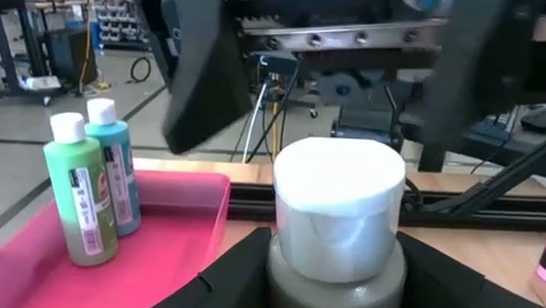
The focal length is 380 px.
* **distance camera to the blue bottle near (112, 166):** 431 mm
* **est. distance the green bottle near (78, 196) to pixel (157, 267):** 112 mm
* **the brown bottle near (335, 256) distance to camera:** 72 mm
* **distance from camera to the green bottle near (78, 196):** 383 mm
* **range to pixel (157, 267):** 421 mm
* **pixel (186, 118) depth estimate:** 130 mm
